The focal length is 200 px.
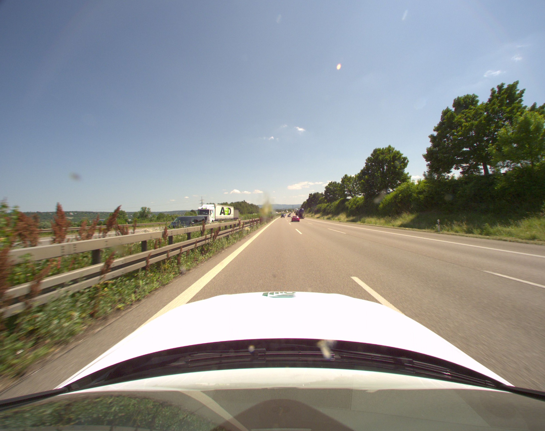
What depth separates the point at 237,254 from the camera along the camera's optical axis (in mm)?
8300

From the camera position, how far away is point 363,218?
140ft

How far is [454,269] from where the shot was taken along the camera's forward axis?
565 cm

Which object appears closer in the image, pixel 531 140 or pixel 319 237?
pixel 319 237

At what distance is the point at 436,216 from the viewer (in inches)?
931

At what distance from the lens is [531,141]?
15870 millimetres

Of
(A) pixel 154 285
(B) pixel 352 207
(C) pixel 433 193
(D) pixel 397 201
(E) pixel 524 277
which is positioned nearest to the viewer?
(A) pixel 154 285

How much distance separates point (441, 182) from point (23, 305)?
105 feet

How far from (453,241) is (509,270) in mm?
7289

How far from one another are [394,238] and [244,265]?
36.4 ft

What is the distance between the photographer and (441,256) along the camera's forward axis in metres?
7.39

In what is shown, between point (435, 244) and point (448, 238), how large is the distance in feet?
10.5

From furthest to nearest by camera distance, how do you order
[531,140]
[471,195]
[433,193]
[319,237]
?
[433,193], [471,195], [531,140], [319,237]

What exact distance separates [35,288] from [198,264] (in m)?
4.03

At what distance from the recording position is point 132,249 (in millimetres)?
5887

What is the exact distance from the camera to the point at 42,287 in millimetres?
2604

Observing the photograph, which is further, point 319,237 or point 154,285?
point 319,237

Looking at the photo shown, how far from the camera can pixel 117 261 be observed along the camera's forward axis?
383 cm

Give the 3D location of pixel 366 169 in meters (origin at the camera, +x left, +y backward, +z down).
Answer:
(-19.49, -44.16, -9.60)

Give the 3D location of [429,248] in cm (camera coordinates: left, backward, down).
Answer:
(-687, -916, 152)

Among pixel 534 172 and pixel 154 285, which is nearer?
pixel 154 285

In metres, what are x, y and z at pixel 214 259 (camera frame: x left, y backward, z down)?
(2.18, -7.25, 1.59)

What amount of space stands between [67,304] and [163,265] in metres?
2.93
